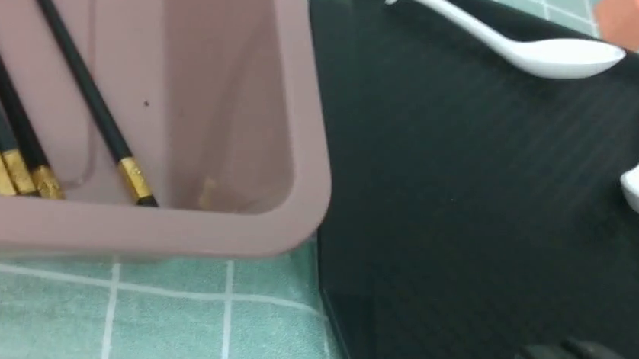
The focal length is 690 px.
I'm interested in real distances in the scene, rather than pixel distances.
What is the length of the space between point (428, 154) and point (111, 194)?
0.175m

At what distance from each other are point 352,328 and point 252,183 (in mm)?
79

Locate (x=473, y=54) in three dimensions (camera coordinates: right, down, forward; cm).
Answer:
(9.5, -7.7, 43.8)

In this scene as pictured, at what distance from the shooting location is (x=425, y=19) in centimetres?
43.4

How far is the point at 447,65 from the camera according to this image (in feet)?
1.382

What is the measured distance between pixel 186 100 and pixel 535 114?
9.20 inches

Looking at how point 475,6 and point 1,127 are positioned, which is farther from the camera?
point 475,6

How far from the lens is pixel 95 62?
0.312m

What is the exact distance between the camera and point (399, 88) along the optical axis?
15.48 inches

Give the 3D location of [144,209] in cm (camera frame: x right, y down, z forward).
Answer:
(-4.9, 0.8, 19.2)

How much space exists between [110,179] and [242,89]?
0.073 m

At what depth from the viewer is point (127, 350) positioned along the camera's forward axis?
25.6 cm

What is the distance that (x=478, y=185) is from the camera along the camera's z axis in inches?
15.15

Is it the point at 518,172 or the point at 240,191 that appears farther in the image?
the point at 518,172

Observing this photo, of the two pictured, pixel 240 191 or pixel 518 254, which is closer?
pixel 240 191

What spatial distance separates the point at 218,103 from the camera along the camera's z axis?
0.913ft

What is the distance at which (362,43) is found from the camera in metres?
0.398

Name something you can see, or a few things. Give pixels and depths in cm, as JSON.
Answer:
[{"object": "container", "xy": [300, 172], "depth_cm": 22.3}]
